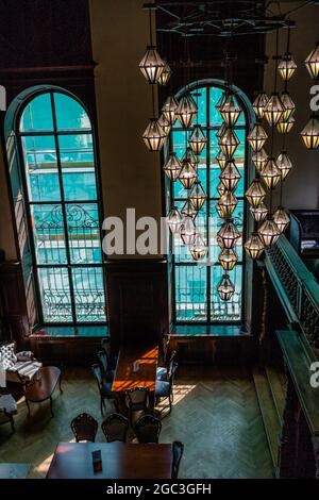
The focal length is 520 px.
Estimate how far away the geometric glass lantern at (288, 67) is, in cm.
585.9
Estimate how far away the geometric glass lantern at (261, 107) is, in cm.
614.8
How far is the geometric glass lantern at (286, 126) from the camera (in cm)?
625.8
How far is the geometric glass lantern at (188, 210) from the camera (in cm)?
637.9
